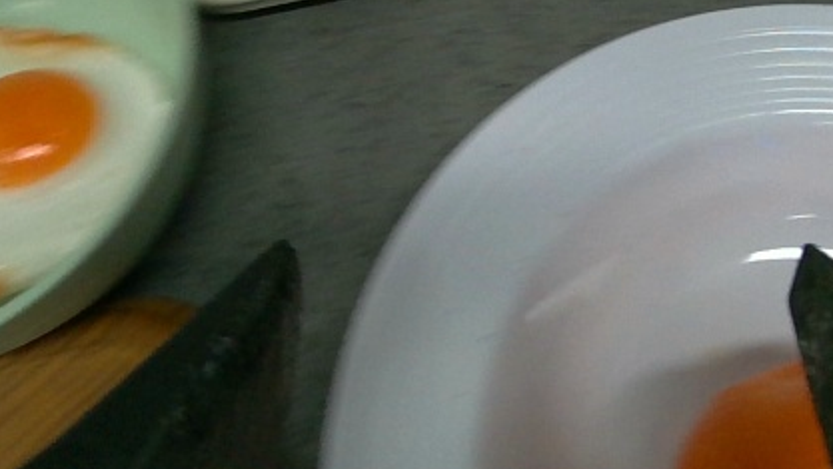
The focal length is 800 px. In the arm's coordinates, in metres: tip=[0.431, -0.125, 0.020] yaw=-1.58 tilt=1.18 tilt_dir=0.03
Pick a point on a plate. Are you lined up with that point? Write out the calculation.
Plate: at (584, 276)
Going straight down, the gripper lands at: (535, 465)
Offset right in the picture ≈ 0.014 m
Offset up in the picture ≈ 0.040 m
Picture right, in the arm's axes = (cos(yaw), sin(yaw)) = (cos(-1.58), sin(-1.58)) = (-0.009, -1.000)
Picture up, in the arm's axes = (-sin(yaw), cos(yaw)) = (1.000, -0.009)
Move = offset right × picture right + offset up × picture up = 0.014 × (-0.009, -1.000) + 0.040 × (1.000, -0.009) = (0.040, -0.014) m
Target = tip + move = (0.431, -0.125) + (0.040, -0.014) = (0.471, -0.139) m
Length of the move = √(0.040² + (-0.014)²) = 0.042 m
Lined up (within 0.02 m)? 0.042 ≥ 0.02, so no
